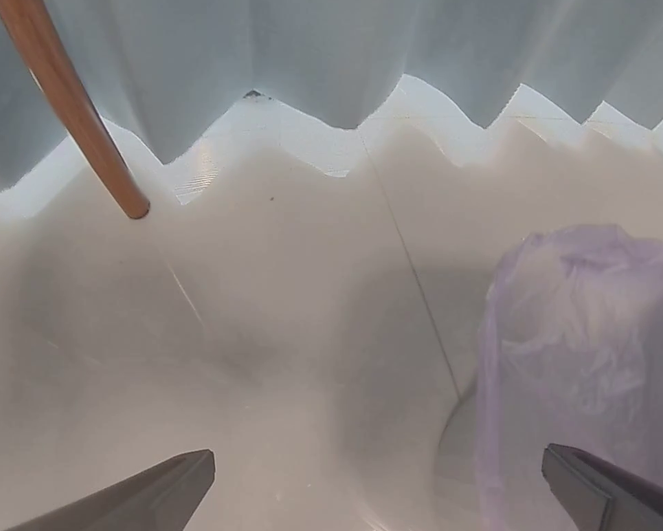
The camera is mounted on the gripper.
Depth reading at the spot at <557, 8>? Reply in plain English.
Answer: Looks like 269 mm.
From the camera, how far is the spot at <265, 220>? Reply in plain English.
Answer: 364 mm.
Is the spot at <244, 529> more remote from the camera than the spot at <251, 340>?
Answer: No
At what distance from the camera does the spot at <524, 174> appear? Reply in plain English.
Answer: I'd estimate 452 mm.
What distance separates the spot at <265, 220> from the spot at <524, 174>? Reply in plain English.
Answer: That's roughly 359 mm.
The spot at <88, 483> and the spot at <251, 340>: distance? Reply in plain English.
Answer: Best guess: 191 mm.
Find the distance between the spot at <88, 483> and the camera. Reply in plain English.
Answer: Estimated at 239 mm.
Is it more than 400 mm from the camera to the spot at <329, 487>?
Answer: No
